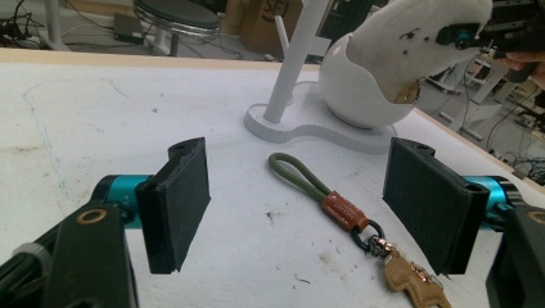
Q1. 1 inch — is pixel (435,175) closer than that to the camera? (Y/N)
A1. N.

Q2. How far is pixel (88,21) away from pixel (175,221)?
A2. About 97 inches.

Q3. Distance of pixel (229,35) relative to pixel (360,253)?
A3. About 116 inches.

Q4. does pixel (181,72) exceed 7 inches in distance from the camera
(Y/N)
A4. Y.

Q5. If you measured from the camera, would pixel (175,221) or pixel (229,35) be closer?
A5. Pixel (175,221).

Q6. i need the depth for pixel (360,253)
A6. About 9 inches.

